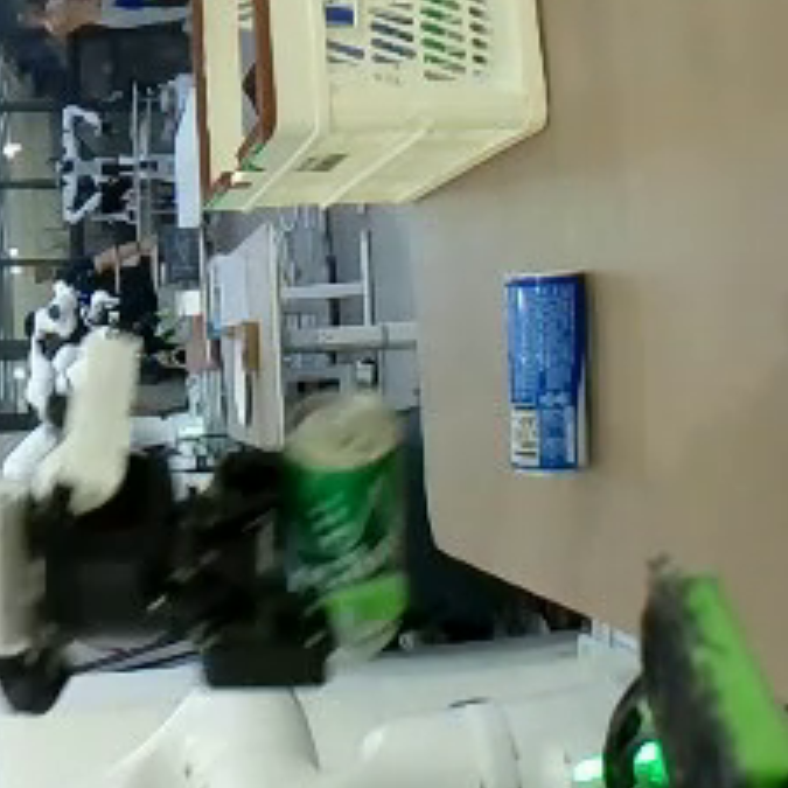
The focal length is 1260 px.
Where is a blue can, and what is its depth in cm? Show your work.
Pixel: (548, 306)
Edges: (546, 274), (546, 471)
Apparent span = 471 - 274 = 197 px
Physical span ≈ 13.4 cm
Depth = focal length × physical span / apparent span = 1260 × 13.4 / 197 = 85.7 cm
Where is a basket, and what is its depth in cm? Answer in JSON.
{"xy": [369, 47], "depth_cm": 84.8}
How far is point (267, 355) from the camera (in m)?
3.119
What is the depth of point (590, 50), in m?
0.805
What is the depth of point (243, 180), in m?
1.002
